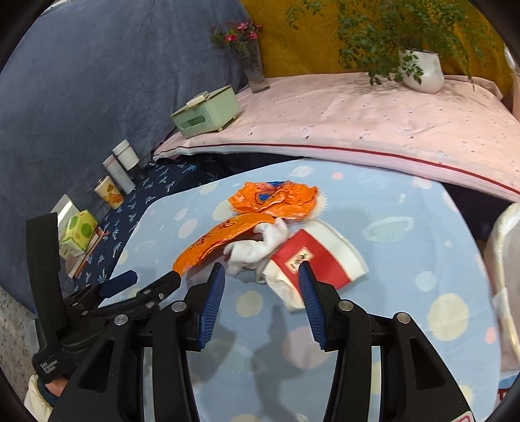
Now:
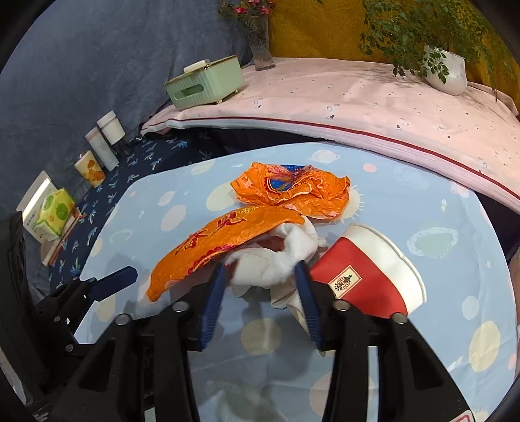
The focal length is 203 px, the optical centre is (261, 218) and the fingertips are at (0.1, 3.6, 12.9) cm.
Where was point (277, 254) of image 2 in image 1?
[257, 243]
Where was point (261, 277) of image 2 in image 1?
[248, 256]
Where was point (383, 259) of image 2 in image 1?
[327, 241]
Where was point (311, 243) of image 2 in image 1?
[281, 235]
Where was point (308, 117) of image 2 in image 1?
[288, 139]
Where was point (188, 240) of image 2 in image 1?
[198, 240]
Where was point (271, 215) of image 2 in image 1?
[251, 219]
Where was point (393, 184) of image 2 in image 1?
[355, 187]
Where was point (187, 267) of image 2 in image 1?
[198, 256]
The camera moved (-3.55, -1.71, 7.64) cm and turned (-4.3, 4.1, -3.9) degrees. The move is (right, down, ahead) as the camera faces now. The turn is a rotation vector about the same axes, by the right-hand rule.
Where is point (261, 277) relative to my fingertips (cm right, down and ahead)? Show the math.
Match in image 1: (248, 256)
Lens distortion: small
Corrected for the turn = (248, 256) rotated by (4.3, -4.1, 3.9) degrees = (232, 239)
Parallax in y = 239 - 277 = -38 px
Pixels from centre = 239 - 218 = 21 px
Depth = (focal length × move down - pixels from centre × move ahead) / parallax = (203 × (-1.71) - 21 × 7.64) / (-38) = (-347.13 - 160.44) / (-38) = -507.57 / (-38) = 13.4 cm
Right of the camera = (x - centre x) × depth / focal length = (261 - 261) × 13.4 / 203 = 0.0 cm
Down from the camera = (y - centre y) × depth / focal length = (277 - 218) × 13.4 / 203 = 3.9 cm
From the fingertips = (right, down, depth) - fingertips = (0.0, 3.9, 13.4) - (0.1, 3.6, 12.9) = (-0.1, 0.3, 0.5) cm
Is that point where the fingertips would close? yes
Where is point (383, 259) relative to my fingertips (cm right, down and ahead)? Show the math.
Match in image 1: (327, 241)
Lens distortion: too large to triangulate
Depth ≈ 12.2 cm
Right of the camera ≈ 8.7 cm
Down from the camera ≈ 2.9 cm
From the fingertips = (right, down, depth) - fingertips = (8.7, 2.9, 12.2) - (0.1, 3.6, 12.9) = (8.6, -0.7, -0.7) cm
Is that point where the fingertips would close? no
